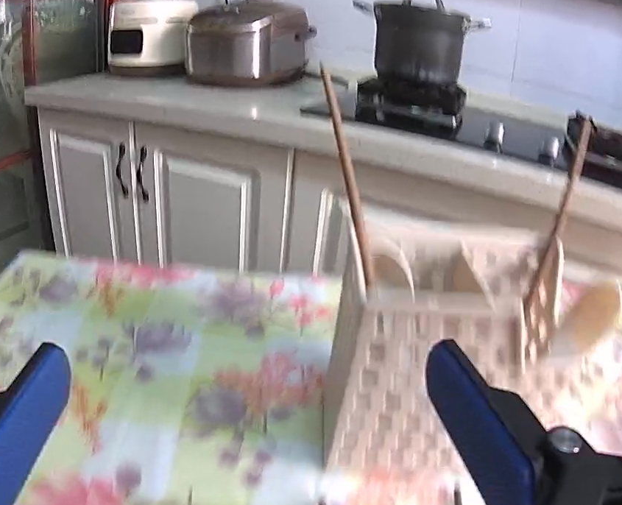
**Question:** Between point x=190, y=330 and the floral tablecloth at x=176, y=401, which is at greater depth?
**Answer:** Point x=190, y=330

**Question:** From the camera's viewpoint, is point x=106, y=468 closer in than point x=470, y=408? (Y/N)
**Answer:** N

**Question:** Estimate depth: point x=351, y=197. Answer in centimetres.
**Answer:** 26.7cm

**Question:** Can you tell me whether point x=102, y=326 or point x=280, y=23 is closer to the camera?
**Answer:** Point x=102, y=326

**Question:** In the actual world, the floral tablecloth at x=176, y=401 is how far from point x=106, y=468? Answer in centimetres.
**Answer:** 7.8cm

